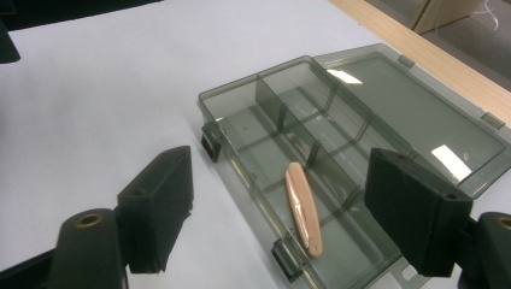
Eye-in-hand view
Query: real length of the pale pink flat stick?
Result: 7.9 centimetres.
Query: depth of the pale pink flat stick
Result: 21.3 centimetres.
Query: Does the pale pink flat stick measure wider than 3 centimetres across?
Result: No.
